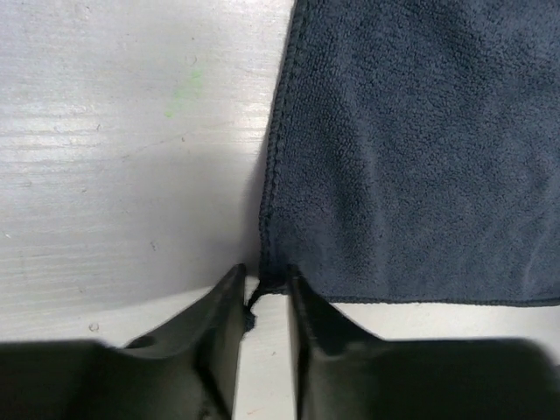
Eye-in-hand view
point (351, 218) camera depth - 6in
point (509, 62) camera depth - 5in
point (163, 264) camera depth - 5in
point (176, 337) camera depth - 3in
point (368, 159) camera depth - 6in
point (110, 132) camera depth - 4in
